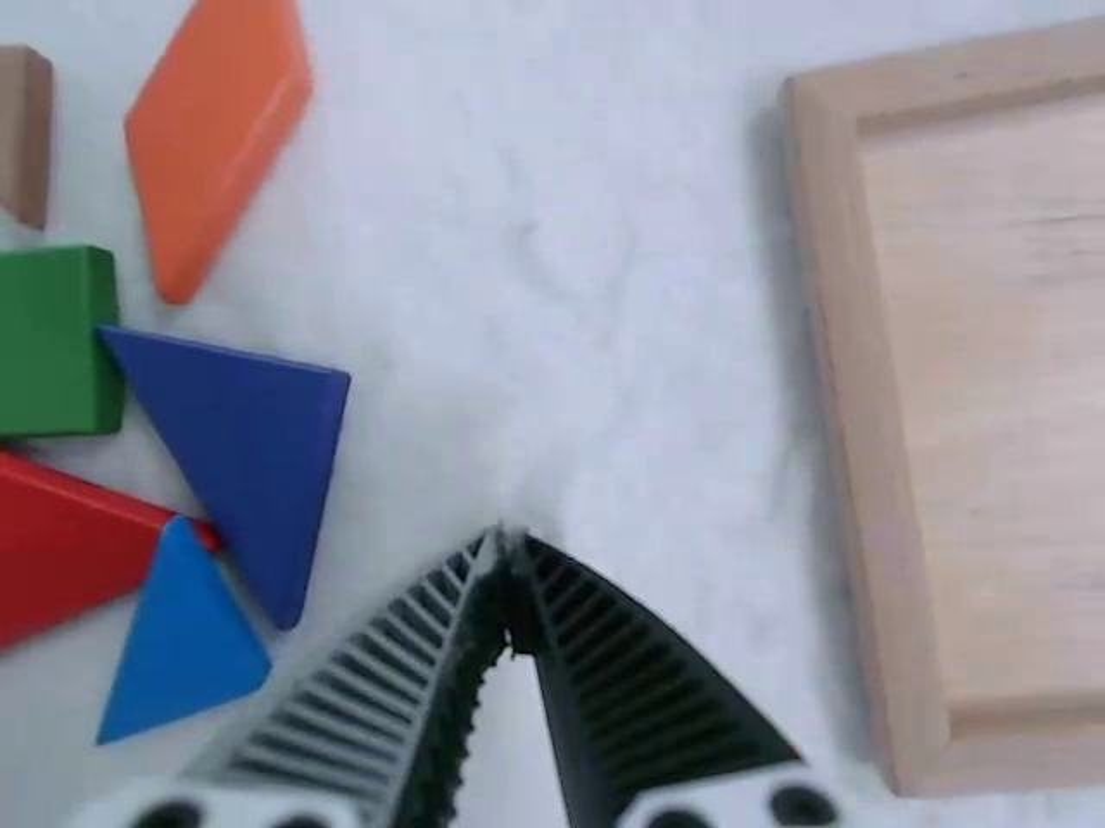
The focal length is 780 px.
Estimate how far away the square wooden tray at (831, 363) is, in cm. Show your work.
Real size ≈ 12.7 cm
Edges: (944, 47), (944, 794)
Size in pixels = 794 - 47 = 747 px
Depth = focal length · real size / size in pixels = 780 · 12.7 / 747 = 13.3 cm
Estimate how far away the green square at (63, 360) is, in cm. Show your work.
Real size ≈ 3.6 cm
Edges: (63, 245), (63, 435)
Size in pixels = 435 - 245 = 190 px
Depth = focal length · real size / size in pixels = 780 · 3.6 / 190 = 14.8 cm
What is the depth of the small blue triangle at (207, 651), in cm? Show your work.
Real size ≈ 2.5 cm
Edges: (131, 627), (268, 670)
Size in pixels = √((268 - 131)² + (670 - 627)²) = 144 px
Depth = focal length · real size / size in pixels = 780 · 2.5 / 144 = 13.5 cm
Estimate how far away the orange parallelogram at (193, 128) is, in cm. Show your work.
Real size ≈ 2.7 cm
Edges: (139, 95), (269, 174)
Size in pixels = √((269 - 139)² + (174 - 95)²) = 152 px
Depth = focal length · real size / size in pixels = 780 · 2.7 / 152 = 13.9 cm
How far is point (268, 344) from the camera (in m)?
0.150
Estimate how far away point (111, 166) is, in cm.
15.5
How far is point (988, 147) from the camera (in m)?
0.136
